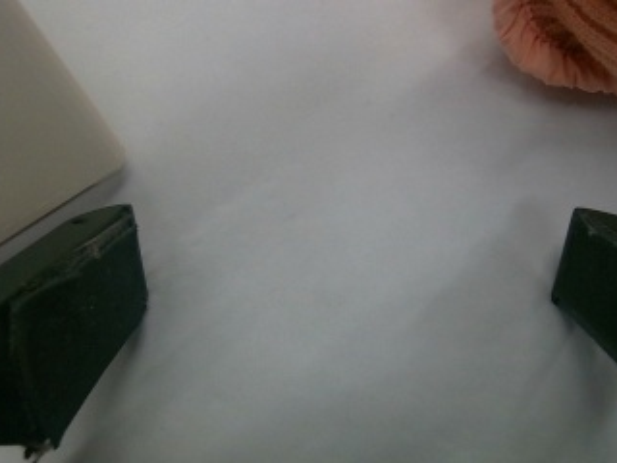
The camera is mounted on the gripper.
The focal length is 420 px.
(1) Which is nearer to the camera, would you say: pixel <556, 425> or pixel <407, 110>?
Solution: The nearer one is pixel <556, 425>.
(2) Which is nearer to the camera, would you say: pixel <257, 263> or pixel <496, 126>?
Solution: The nearer one is pixel <257, 263>.
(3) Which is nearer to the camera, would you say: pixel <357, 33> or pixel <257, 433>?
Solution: The nearer one is pixel <257, 433>.
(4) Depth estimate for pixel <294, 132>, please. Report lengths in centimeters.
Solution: The camera is 10.9 centimetres from pixel <294, 132>.
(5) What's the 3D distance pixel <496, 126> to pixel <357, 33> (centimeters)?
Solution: Estimated: 5.0 centimetres.
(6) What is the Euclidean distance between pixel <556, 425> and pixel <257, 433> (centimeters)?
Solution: Roughly 5.9 centimetres in a straight line.
